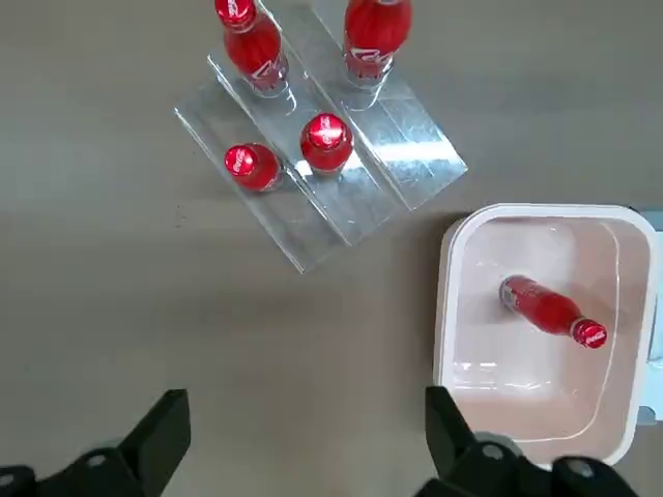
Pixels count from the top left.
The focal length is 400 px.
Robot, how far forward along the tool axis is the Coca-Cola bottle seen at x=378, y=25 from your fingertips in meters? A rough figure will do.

0.16m.

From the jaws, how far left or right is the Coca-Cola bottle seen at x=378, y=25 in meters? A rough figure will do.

Right 0.04m.

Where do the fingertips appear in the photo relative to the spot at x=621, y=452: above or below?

Above.

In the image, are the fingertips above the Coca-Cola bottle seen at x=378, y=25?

No.

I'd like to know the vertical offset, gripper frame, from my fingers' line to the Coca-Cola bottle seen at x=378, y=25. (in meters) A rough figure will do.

Up 0.20m.

